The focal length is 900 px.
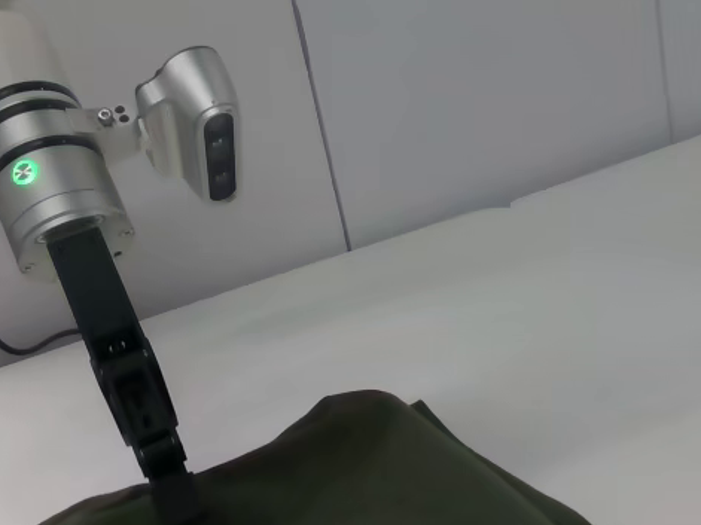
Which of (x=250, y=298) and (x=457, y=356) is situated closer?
(x=457, y=356)

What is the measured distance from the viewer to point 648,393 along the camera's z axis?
48.0 cm

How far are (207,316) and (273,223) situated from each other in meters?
0.127

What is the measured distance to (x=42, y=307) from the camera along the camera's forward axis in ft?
2.649

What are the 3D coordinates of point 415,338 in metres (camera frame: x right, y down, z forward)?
(0.045, 0.053, 0.626)

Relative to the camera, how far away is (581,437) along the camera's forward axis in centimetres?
45.2

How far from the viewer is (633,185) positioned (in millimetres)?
865

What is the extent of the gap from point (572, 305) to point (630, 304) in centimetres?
3.8

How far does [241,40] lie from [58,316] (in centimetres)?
29.8

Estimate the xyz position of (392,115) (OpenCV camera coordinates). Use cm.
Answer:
(4.0, -14.3, 87.7)

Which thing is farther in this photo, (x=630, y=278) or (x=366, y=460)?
(x=630, y=278)

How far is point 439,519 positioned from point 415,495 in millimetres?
22

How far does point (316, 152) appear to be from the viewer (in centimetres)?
85.9

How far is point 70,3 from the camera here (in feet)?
2.489

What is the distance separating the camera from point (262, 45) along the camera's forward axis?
82.0 cm

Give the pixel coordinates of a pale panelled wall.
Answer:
[481, 52]

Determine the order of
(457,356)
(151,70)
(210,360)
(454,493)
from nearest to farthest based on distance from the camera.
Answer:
(454,493)
(457,356)
(210,360)
(151,70)

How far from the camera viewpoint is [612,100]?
37.64 inches
